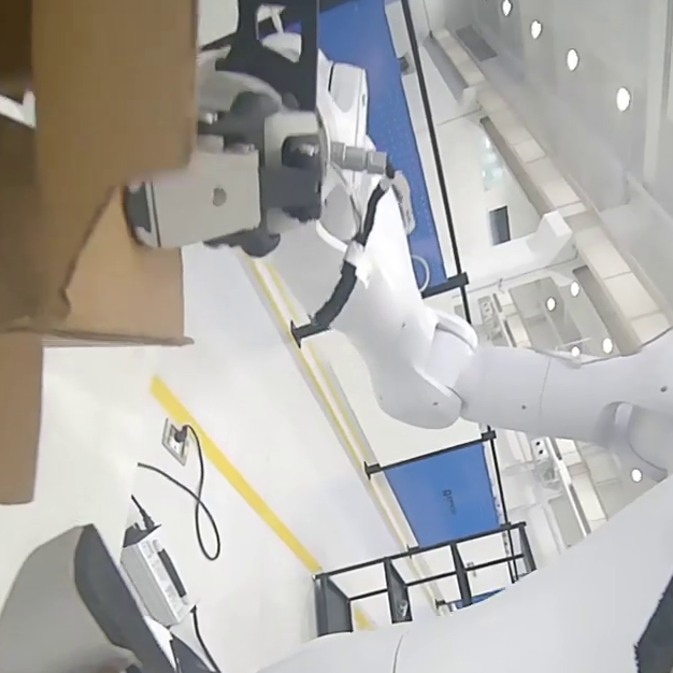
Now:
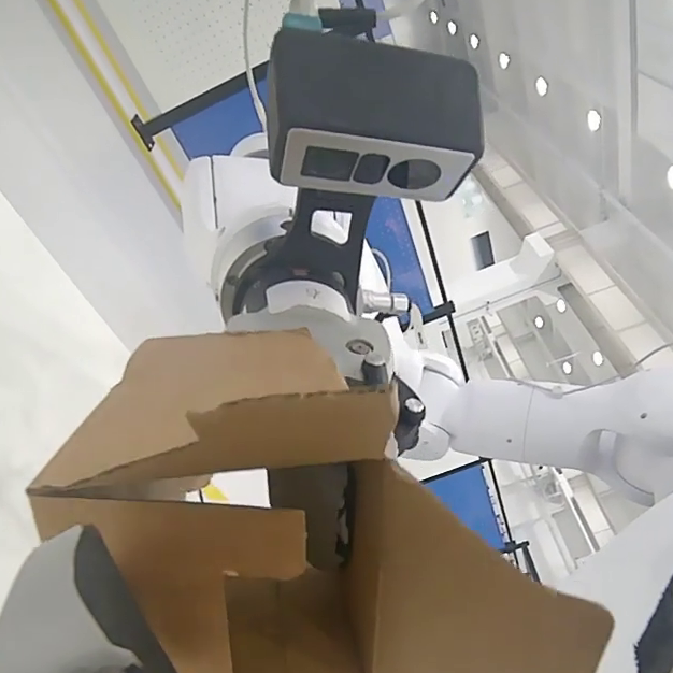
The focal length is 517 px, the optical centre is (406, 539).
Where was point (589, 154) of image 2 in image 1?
[616, 134]
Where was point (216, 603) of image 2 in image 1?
moved
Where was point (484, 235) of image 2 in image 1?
[502, 210]
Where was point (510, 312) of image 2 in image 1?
[522, 291]
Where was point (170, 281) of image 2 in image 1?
hidden
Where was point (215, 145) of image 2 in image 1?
hidden
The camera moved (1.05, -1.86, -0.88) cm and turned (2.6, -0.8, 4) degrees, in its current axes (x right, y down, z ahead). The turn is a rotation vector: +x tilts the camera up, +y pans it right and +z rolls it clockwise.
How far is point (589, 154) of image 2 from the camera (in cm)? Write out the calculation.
In image 1: (616, 134)
Lens distortion: too large to triangulate
Depth ~ 504.9 cm
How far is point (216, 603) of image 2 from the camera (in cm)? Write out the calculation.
In image 1: it moved, so can't triangulate
Depth ~ 13.2 cm
